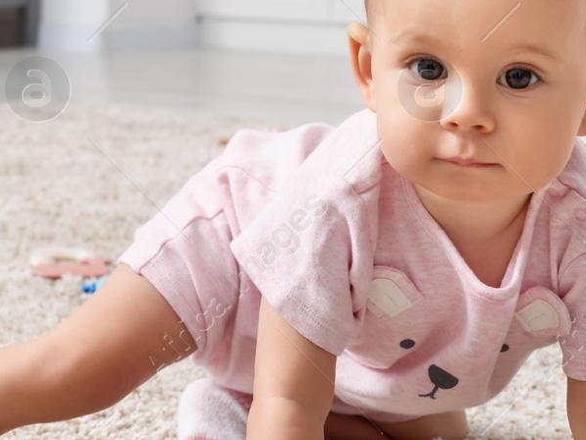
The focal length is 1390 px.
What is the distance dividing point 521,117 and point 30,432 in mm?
394

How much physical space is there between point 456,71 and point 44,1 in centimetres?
335

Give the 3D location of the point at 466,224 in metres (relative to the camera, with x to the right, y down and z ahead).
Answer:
(0.09, 0.00, 0.69)

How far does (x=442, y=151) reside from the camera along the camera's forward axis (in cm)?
61

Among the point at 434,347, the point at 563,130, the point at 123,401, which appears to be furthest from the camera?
the point at 123,401

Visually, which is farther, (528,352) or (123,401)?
(123,401)

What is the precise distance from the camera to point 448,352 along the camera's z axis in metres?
0.72

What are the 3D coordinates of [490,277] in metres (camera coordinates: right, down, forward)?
(0.10, 0.03, 0.70)

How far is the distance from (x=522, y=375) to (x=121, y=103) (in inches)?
61.5

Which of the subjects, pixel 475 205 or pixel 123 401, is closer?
pixel 475 205

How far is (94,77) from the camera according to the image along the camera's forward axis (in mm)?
3005

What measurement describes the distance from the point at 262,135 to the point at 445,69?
229 millimetres

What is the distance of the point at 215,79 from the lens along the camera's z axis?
3016 millimetres

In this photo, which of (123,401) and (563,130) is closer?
(563,130)

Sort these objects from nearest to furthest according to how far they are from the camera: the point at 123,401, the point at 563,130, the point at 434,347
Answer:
the point at 563,130, the point at 434,347, the point at 123,401

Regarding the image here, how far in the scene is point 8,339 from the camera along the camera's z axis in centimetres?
107

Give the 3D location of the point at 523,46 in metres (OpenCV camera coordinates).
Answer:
(0.10, -0.07, 0.60)

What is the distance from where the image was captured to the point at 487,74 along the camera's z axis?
1.97ft

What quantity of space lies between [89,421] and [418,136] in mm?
364

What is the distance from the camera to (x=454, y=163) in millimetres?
616

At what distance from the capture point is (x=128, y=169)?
183 centimetres

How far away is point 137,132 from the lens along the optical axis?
2.12 m

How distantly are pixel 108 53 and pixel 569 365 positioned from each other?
3.02m
